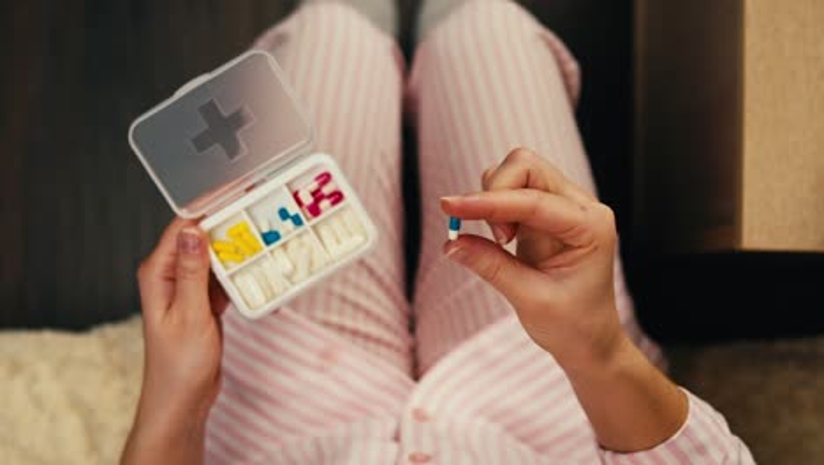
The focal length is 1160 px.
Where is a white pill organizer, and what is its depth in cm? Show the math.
Position in the image: (252, 182)
Edge pixels: (189, 83), (319, 280)
Apparent size = sqrt((319 - 189)^2 + (280 - 83)^2) = 236 px
Physical size: about 12.1 cm
Depth = focal length * physical size / apparent size = 1160 * 12.1 / 236 = 59.5 cm
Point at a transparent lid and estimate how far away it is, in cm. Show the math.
Position in the image: (220, 134)
Edge pixels: (152, 177), (291, 90)
Apparent size = sqrt((291 - 152)^2 + (177 - 90)^2) = 164 px
Physical size: about 8.4 cm
Depth = focal length * physical size / apparent size = 1160 * 8.4 / 164 = 59.4 cm
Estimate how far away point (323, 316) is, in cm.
64.8
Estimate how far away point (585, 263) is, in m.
0.491
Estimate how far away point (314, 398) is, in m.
0.628
